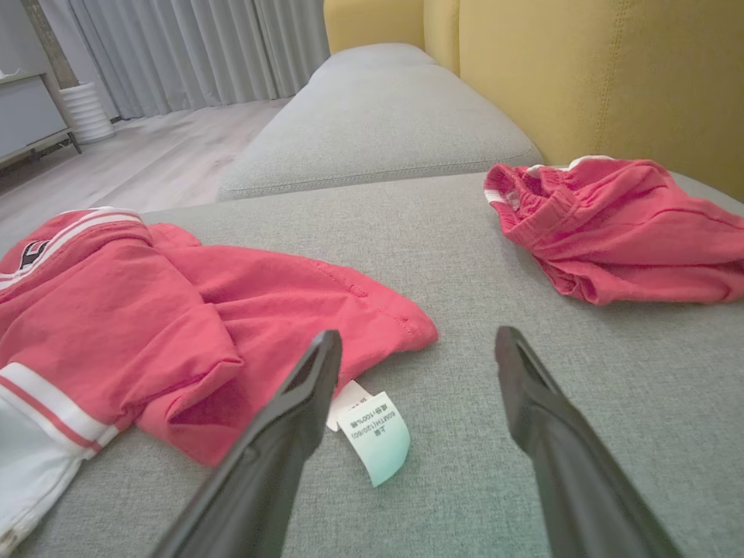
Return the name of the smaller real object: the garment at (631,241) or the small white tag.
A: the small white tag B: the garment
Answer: A
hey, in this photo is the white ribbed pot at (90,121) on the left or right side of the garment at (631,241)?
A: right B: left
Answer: B
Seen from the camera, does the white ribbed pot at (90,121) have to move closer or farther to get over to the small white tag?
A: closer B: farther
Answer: A
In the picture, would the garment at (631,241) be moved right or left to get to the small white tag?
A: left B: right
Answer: A
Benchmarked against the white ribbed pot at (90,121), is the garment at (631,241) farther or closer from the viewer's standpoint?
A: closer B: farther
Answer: A
